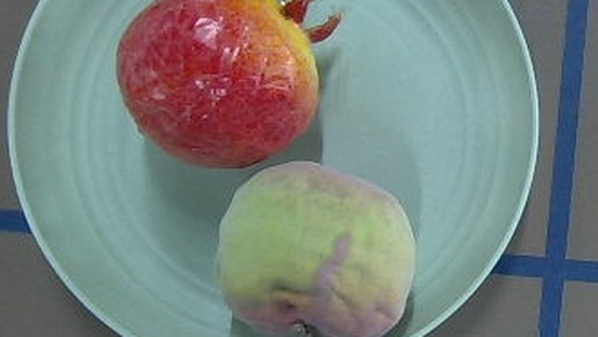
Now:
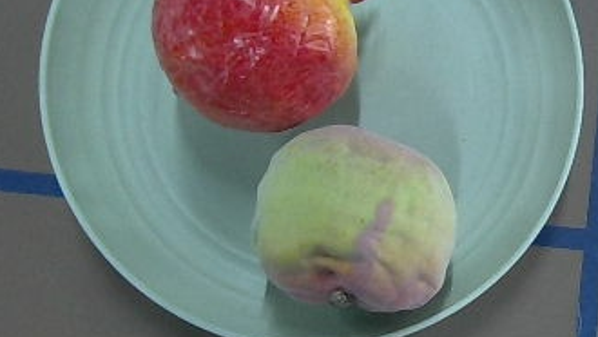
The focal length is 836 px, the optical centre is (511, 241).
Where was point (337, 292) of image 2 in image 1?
[297, 325]
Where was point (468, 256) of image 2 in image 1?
[429, 286]
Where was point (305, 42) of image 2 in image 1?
[265, 82]
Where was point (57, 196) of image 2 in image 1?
[25, 233]
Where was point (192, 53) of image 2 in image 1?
[155, 94]
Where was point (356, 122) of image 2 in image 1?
[318, 157]
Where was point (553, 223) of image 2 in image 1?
[513, 252]
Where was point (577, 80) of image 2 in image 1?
[533, 114]
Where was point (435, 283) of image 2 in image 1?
[394, 314]
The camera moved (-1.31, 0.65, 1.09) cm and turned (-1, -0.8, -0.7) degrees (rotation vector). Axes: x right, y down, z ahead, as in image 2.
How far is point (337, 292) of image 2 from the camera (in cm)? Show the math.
Match in image 1: (297, 325)
Lens distortion: small
With the camera's turn undone = (297, 325) rotated by (1, 0.8, 0.7) degrees = (309, 307)
Parallax in x = 309 − 337 = -28 px
Pixels from centre = 309 − 511 = -202 px
Depth = (focal length × move right − pixels from centre × move ahead) ÷ parallax = (836 × (-1.31) − (-202) × 1.09) ÷ (-28) = (-1095.16 − (-220.18)) ÷ (-28) = -874.98 ÷ (-28) = 31.2 cm
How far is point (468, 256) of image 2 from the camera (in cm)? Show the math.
Match in image 1: (429, 286)
Lens distortion: small
With the camera's turn undone = (429, 286) rotated by (1, 0.8, 0.7) degrees = (440, 270)
Parallax in x = 440 − 468 = -28 px
Pixels from centre = 440 − 511 = -71 px
Depth = (focal length × move right − pixels from centre × move ahead) ÷ parallax = (836 × (-1.31) − (-71) × 1.09) ÷ (-28) = (-1095.16 − (-77.39)) ÷ (-28) = -1017.77 ÷ (-28) = 36.3 cm
